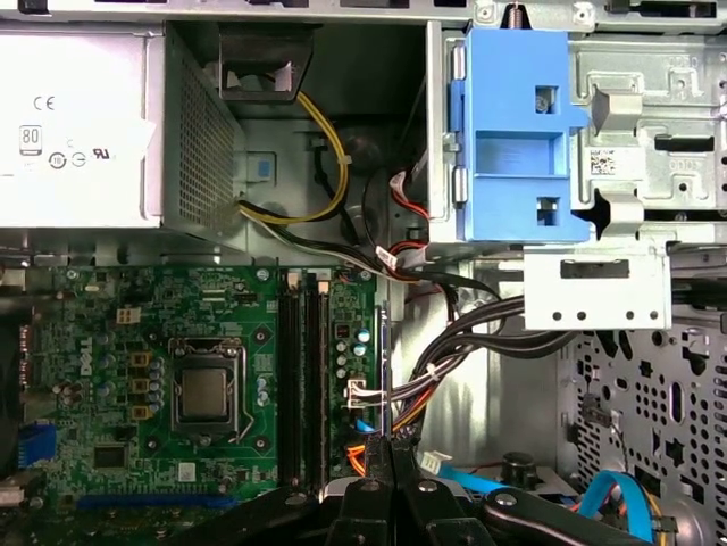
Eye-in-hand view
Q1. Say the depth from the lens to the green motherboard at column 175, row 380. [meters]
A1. approx. 0.308m

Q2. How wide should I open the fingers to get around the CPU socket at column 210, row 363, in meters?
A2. approx. 0.045m

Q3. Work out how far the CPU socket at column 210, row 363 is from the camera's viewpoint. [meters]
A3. approx. 0.310m

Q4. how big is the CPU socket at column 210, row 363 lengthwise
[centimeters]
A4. approx. 6.6cm

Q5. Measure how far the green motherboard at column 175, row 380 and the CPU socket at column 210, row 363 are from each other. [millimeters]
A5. approx. 27mm

